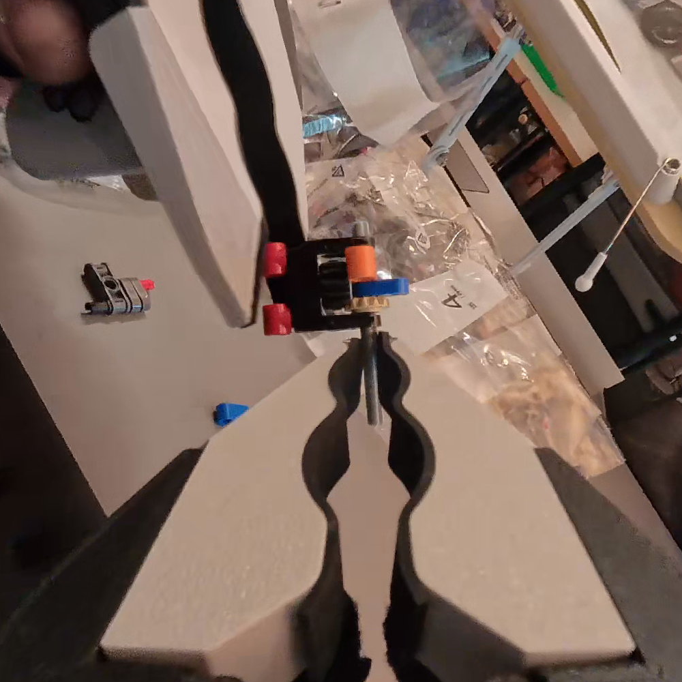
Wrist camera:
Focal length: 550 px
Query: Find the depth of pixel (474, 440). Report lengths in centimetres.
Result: Approximately 9.4 centimeters
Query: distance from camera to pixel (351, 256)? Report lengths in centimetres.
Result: Approximately 14.5 centimeters
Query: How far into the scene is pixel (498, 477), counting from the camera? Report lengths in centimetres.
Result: Approximately 8.5 centimeters
